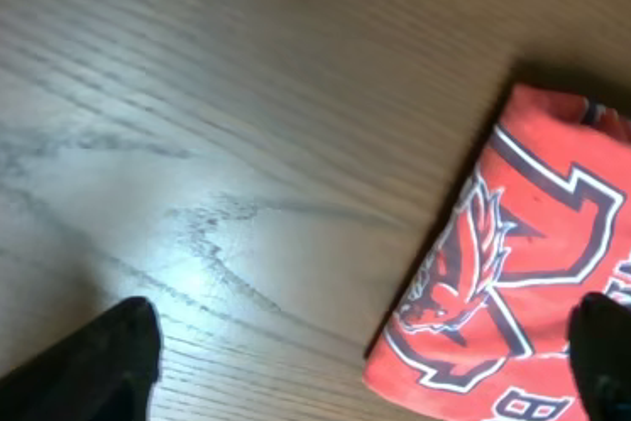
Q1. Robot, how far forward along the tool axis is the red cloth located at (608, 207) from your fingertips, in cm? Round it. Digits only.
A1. 14

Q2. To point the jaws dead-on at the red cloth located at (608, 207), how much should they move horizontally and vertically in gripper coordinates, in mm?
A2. 112 right; 72 down

